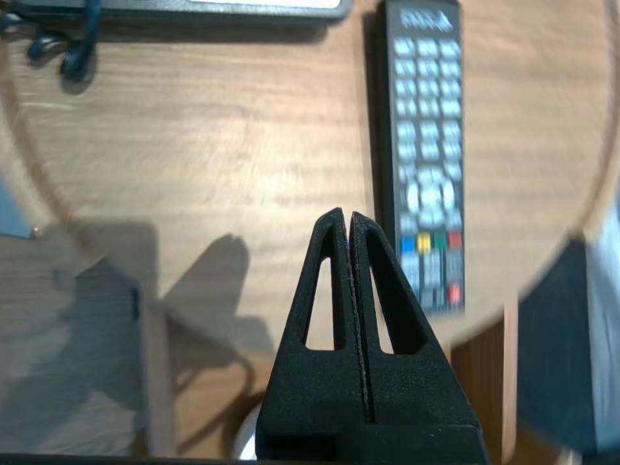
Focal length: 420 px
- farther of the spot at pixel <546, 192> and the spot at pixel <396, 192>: the spot at pixel <546, 192>
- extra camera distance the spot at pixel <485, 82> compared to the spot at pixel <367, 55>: 4 cm
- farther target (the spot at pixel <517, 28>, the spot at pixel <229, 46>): the spot at pixel <517, 28>
